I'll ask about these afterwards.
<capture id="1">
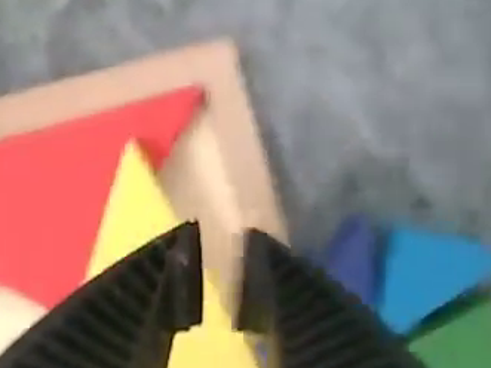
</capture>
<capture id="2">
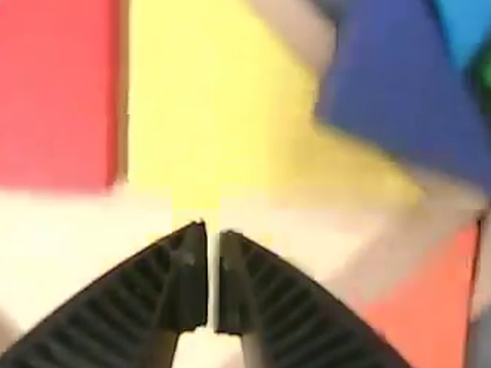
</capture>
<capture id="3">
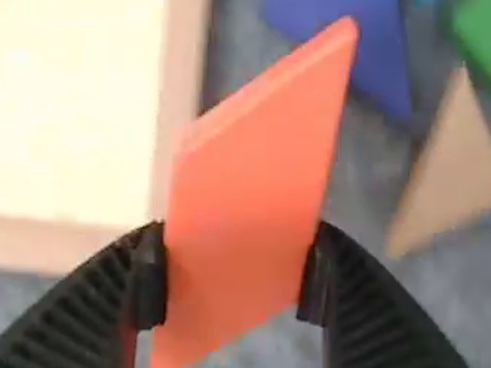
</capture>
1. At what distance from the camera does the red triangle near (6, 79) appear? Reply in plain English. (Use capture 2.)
Its depth is about 152 mm.
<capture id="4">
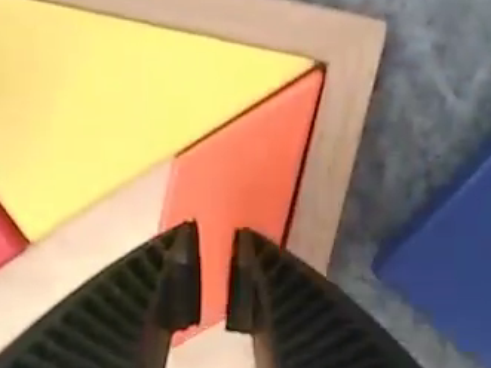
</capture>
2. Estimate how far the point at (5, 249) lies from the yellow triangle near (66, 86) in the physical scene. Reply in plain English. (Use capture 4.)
Roughly 36 mm in a straight line.
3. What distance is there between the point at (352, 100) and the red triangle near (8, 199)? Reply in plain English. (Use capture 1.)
That's roughly 94 mm.
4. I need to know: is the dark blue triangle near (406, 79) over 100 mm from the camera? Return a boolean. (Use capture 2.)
True
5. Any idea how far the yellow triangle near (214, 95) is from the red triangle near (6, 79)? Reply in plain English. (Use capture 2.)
Around 48 mm.
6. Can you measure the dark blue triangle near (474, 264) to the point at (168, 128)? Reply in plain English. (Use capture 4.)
They're about 72 mm apart.
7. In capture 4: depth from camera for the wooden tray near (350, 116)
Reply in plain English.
Looks like 138 mm.
